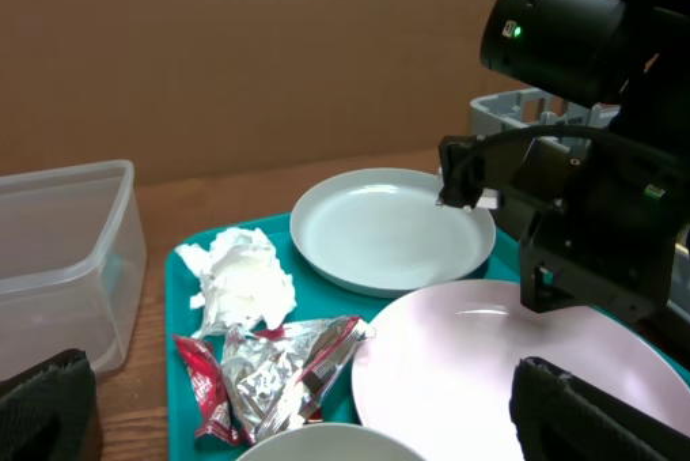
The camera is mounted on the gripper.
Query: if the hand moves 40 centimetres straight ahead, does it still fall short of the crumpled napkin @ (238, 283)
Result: no
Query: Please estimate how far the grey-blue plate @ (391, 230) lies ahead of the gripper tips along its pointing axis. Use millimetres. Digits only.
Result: 324
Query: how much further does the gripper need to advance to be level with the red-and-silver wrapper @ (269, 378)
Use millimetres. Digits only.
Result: 126
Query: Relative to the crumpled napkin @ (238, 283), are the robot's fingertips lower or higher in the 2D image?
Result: lower
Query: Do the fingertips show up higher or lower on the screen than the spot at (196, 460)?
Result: higher
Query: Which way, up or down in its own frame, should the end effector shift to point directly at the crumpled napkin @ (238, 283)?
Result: down
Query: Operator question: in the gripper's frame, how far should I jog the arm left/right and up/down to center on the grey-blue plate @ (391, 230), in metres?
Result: right: 0.087, down: 0.135
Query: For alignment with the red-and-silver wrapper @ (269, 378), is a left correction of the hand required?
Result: yes
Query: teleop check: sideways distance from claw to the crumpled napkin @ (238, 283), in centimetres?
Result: left: 5.0
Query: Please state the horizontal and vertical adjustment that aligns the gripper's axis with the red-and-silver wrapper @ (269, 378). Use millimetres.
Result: left: 21, down: 132
